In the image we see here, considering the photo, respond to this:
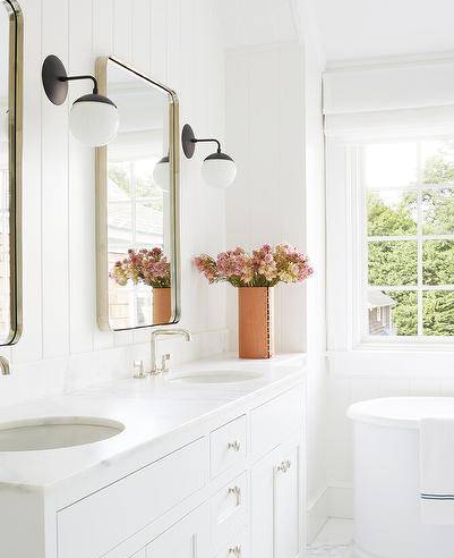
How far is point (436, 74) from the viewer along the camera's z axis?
12.7ft

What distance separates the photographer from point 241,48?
3.76 metres

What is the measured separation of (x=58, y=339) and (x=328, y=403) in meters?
2.13

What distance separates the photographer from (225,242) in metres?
3.77

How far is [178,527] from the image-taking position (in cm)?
178

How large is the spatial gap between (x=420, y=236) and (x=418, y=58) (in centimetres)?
91

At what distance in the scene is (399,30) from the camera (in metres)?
3.85

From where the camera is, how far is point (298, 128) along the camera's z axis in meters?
3.67

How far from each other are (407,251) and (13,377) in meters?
2.69

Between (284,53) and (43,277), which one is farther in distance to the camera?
(284,53)

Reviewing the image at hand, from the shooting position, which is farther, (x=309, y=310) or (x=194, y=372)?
(x=309, y=310)

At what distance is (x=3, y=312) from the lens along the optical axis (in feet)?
6.65

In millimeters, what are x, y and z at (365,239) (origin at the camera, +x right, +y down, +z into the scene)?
(756, -212, 4249)

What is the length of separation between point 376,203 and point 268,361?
1.41m

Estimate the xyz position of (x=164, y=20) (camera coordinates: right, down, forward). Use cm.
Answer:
(-25, -101, 309)

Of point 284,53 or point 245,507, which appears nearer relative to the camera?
point 245,507

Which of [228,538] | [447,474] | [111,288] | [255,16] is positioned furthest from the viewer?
[255,16]

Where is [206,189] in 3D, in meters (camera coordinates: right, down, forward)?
(-0.09, -0.40, 3.53)

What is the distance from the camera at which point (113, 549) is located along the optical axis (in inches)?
57.4

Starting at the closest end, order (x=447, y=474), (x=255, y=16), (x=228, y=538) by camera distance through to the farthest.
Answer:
(x=228, y=538) < (x=447, y=474) < (x=255, y=16)

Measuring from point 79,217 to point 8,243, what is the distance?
0.41 meters

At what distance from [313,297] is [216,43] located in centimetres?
129

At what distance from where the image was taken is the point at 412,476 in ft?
10.4
